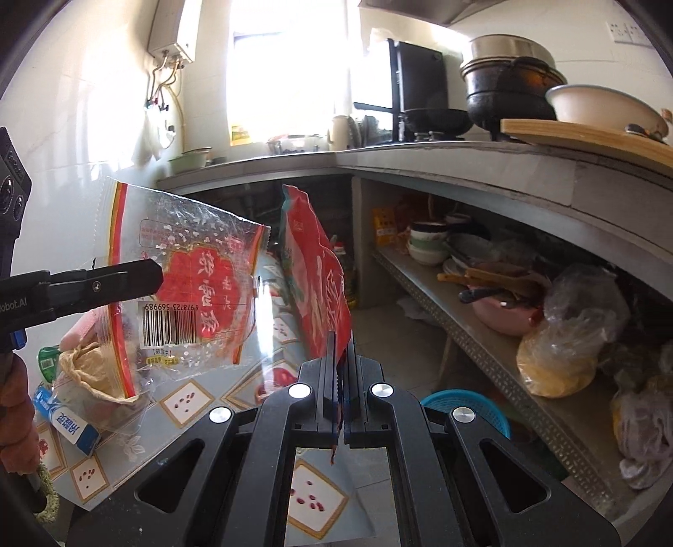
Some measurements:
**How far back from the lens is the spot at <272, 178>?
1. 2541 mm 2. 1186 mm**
2.

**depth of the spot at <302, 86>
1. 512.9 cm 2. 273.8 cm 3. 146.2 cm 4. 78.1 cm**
3.

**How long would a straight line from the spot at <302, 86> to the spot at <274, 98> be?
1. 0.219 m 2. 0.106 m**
1.

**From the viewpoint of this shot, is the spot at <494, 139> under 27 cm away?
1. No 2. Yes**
1.

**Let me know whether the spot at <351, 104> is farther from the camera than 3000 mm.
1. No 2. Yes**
1.

